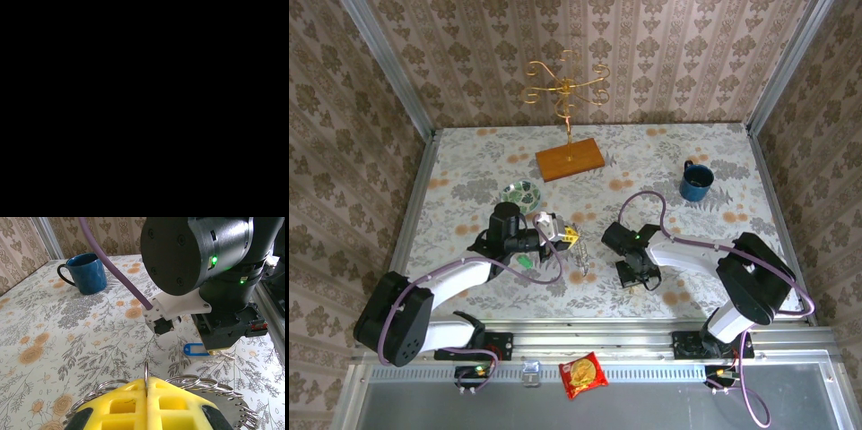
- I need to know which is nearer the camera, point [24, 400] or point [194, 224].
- Looking at point [24, 400] and point [194, 224], what sits nearer the lens is point [194, 224].
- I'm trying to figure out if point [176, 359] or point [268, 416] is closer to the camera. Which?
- Comparing point [176, 359] and point [268, 416], the smaller distance from the camera belongs to point [268, 416].
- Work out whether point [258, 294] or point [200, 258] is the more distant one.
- Between point [200, 258] and point [258, 294], the one that lies farther from the camera is point [258, 294].
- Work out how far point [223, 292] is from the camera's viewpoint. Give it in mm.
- From where the picture was taken, point [223, 292] is about 179mm away.
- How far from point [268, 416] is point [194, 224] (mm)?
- Point [268, 416] lies at a distance from point [194, 224] of about 234mm.
